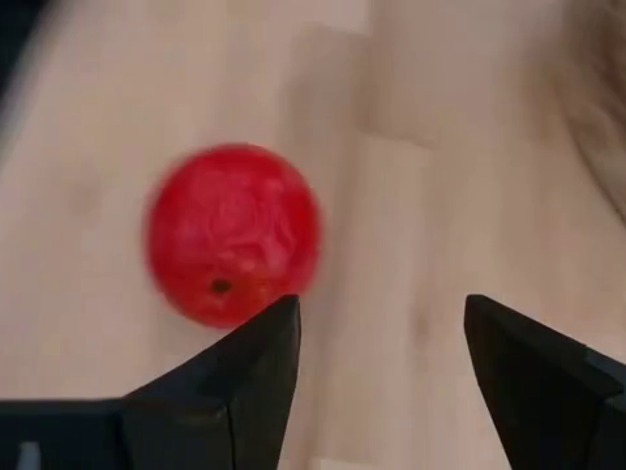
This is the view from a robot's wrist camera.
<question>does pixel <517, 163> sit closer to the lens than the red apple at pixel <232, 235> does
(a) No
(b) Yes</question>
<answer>a</answer>
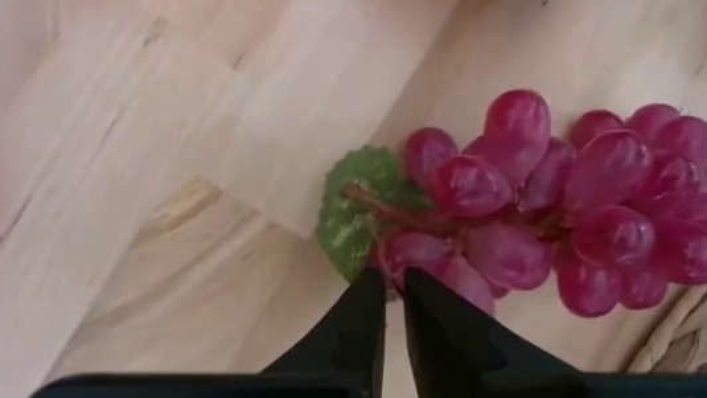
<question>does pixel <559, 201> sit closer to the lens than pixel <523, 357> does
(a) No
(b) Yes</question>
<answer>a</answer>
